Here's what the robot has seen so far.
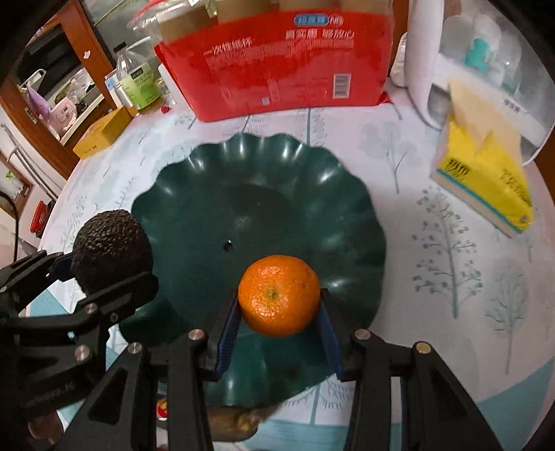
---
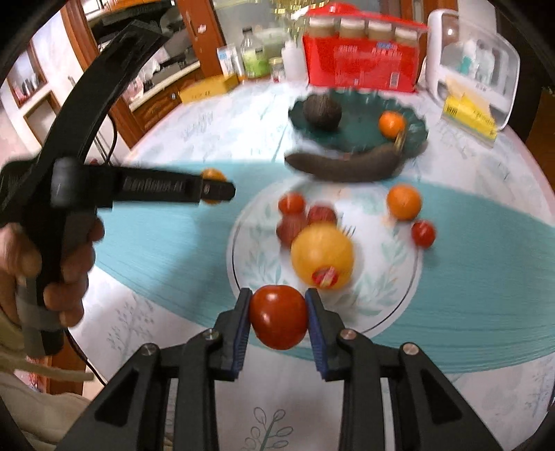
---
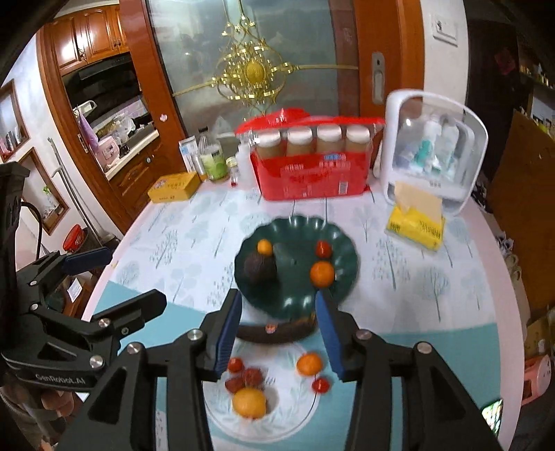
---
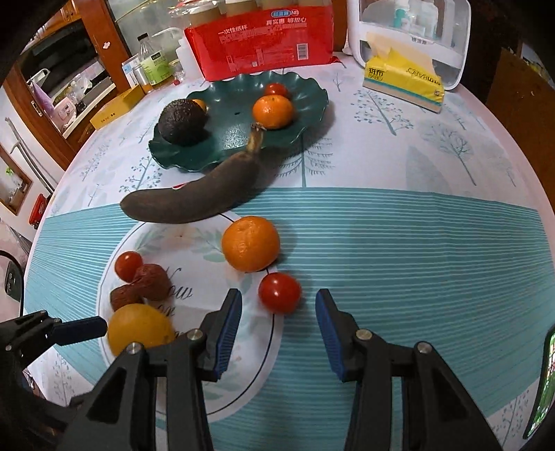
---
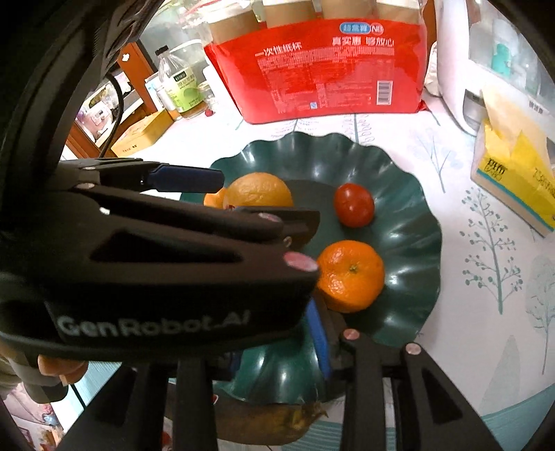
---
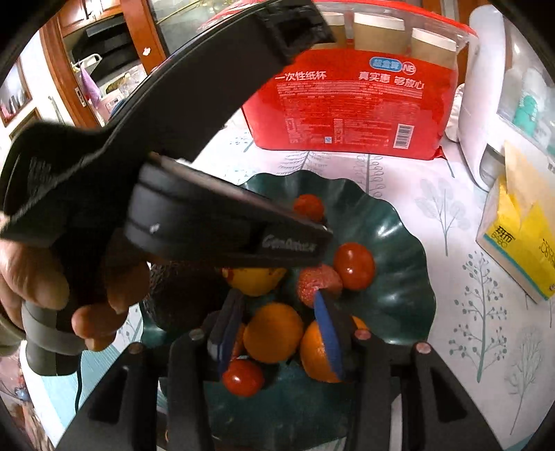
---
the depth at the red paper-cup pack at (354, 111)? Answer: 7.9 inches
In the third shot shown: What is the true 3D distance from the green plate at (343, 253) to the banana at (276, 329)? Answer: 7.7 inches
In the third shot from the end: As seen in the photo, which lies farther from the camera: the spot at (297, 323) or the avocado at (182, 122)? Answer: the avocado at (182, 122)
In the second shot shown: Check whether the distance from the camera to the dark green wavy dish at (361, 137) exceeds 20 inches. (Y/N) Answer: N
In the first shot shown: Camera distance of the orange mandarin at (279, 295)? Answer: 3.9 inches
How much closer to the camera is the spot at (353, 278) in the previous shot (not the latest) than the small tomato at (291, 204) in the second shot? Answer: 4.0 inches
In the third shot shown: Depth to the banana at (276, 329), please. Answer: 12.5 inches
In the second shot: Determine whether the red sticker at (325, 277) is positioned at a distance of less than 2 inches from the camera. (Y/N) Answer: N
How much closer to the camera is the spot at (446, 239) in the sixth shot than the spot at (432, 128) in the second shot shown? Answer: 4.7 inches
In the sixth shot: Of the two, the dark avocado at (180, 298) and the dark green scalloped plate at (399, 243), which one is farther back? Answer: the dark green scalloped plate
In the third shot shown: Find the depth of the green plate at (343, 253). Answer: 16.0 inches
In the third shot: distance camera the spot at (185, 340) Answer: 2.9 inches
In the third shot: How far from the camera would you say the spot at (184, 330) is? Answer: 14.1 inches
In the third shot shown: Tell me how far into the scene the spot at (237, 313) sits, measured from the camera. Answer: 4.3 inches
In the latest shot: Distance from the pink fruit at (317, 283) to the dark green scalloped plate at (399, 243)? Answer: 3.1 inches
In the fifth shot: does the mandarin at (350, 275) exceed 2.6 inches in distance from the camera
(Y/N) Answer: Y
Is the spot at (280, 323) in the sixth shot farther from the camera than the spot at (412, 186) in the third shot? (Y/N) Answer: N
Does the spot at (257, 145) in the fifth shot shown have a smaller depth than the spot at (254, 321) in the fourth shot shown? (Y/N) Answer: N
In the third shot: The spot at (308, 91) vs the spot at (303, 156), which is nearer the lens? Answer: the spot at (303, 156)
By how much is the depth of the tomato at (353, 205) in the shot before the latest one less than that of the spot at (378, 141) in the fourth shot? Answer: 2.3 inches
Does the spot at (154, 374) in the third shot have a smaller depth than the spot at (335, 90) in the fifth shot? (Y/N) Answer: Y
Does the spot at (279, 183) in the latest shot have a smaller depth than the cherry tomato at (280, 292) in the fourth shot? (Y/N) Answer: N
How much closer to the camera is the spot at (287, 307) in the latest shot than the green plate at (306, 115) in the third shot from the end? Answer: 3.2 inches
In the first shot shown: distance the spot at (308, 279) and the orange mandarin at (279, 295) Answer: 0.7 inches
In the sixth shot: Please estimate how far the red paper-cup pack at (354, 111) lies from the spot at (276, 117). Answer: 3.8 inches
